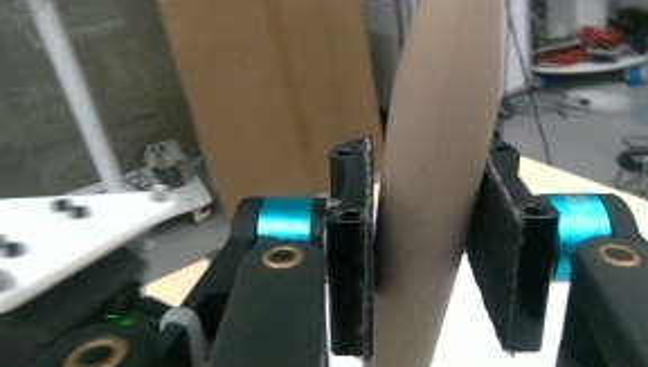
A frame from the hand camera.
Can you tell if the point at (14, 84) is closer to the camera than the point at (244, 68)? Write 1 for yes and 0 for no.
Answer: 0
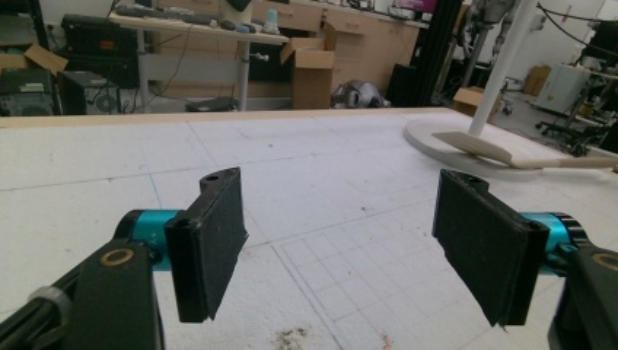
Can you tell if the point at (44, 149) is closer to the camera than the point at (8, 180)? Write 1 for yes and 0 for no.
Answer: 0
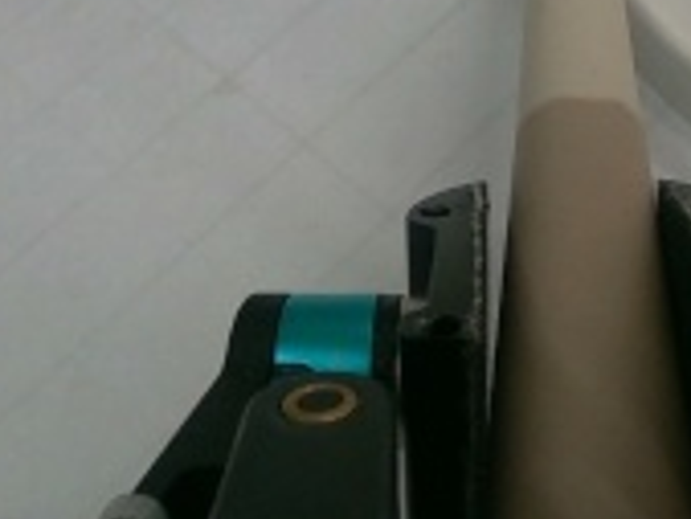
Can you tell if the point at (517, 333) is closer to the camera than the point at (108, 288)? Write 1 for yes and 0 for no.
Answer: 1
